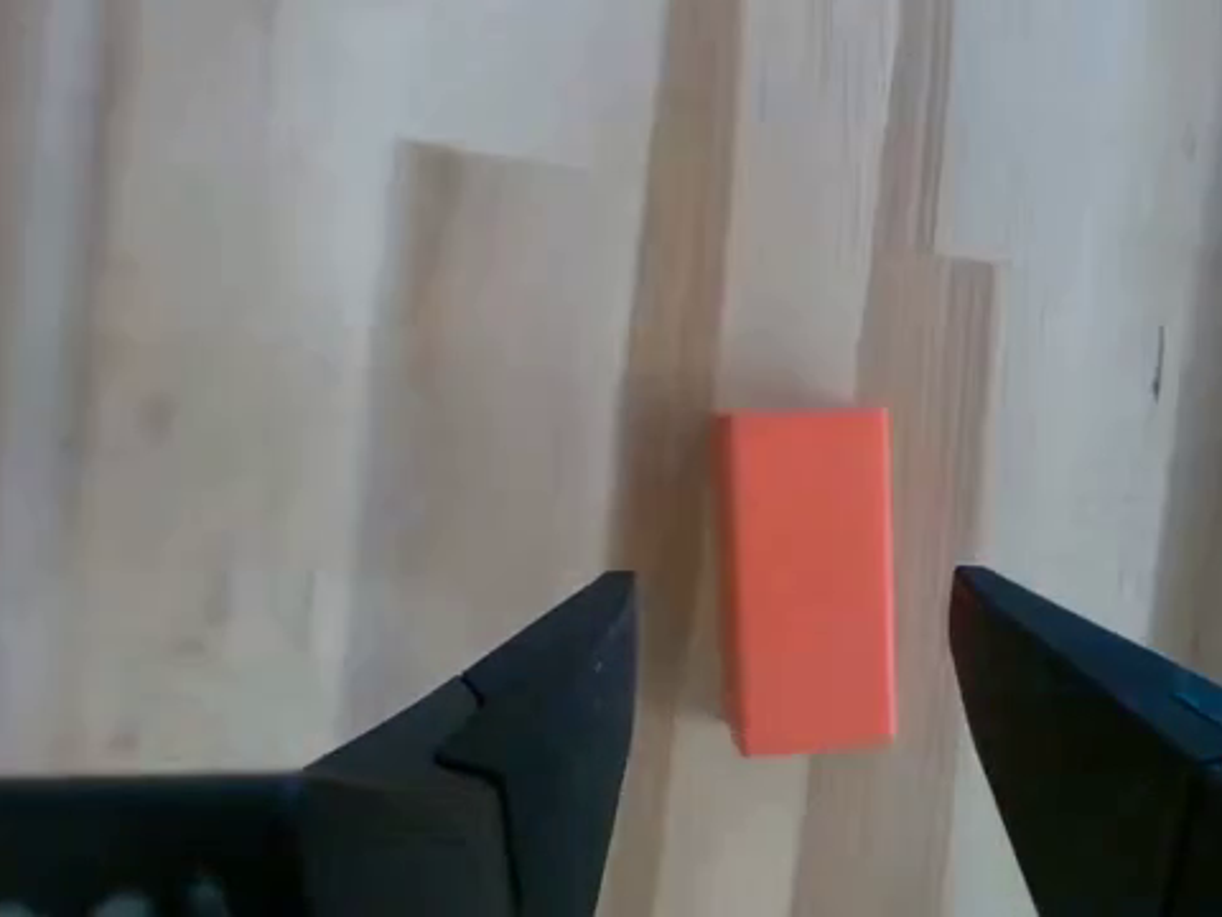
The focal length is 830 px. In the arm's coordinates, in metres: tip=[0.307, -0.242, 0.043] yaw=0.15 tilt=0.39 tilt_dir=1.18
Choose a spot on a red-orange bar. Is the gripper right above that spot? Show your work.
Red-orange bar: at (803, 459)
Spot straight below the gripper: (746, 563)
Error right in the picture ≈ 0.010 m
Error up in the picture ≈ 0.018 m
Picture right, in the arm's axes = (cos(yaw), sin(yaw)) = (cos(0.15), sin(0.15)) = (0.989, 0.149)
Picture up, in the arm's axes = (-sin(yaw), cos(yaw)) = (-0.149, 0.989)
Move = error right * picture right + error up * picture up = 0.010 * (0.989, 0.149) + 0.018 * (-0.149, 0.989) = (0.007, 0.019) m
Goal = tip + move = (0.307, -0.242) + (0.007, 0.019) = (0.314, -0.223) m
Length of the move = sqrt(0.007^2 + 0.019^2) = 0.02025 m
Lined up (within 0.02 m)? 0.02025 >= 0.02, so no
